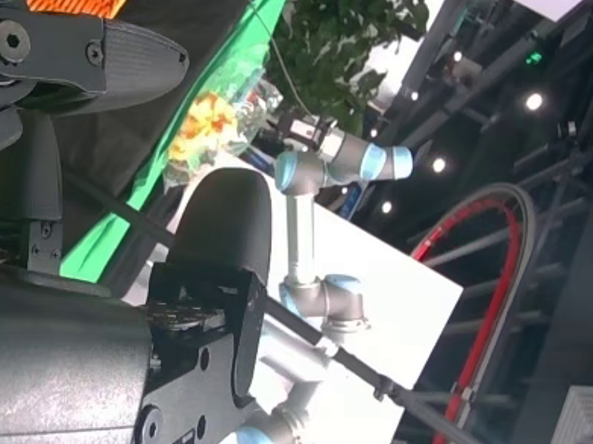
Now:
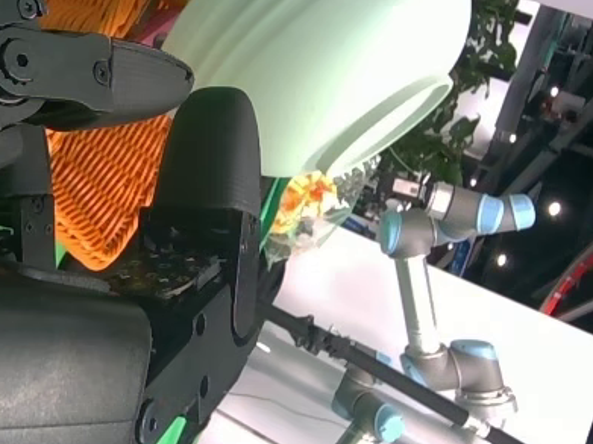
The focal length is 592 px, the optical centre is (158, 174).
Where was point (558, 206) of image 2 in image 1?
[443, 163]
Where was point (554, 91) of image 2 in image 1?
[457, 56]
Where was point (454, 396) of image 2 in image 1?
[320, 323]
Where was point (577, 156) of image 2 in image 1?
[466, 119]
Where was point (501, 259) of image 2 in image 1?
[386, 207]
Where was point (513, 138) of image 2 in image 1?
[415, 96]
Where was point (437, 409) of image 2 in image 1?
[302, 334]
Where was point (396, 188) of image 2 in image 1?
[294, 129]
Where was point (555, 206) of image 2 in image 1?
[440, 163]
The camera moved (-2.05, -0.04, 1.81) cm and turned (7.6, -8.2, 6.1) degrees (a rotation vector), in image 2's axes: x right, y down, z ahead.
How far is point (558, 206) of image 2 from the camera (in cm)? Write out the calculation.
Same point in image 1: (443, 163)
Lens distortion: too large to triangulate
Depth ≈ 449.5 cm
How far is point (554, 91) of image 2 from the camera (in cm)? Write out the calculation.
Same point in image 1: (457, 56)
Lens distortion: too large to triangulate
Depth ≈ 438.0 cm
